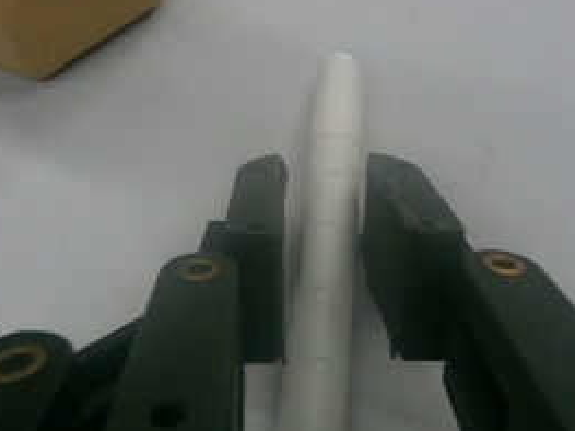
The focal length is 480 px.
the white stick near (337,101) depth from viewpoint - 11.8 centimeters
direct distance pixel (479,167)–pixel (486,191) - 0.7 centimeters
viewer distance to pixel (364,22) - 14.0 centimeters
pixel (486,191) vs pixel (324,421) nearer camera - pixel (324,421)
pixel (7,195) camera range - 11.5 centimeters
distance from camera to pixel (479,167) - 11.8 centimeters
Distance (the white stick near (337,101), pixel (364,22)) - 3.8 centimeters
